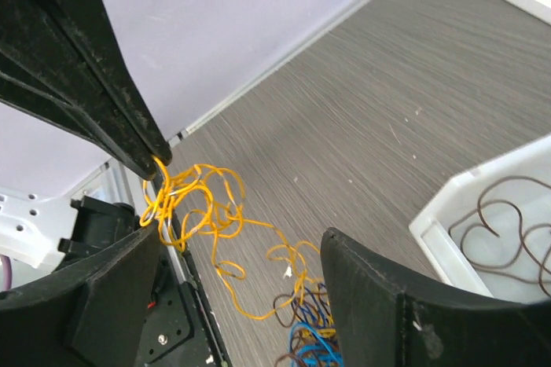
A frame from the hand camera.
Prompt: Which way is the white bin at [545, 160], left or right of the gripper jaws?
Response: Right

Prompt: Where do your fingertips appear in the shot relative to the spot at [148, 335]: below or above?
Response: Above

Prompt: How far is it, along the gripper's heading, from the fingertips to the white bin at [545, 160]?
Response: 4 inches

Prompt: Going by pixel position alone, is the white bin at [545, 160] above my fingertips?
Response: Yes

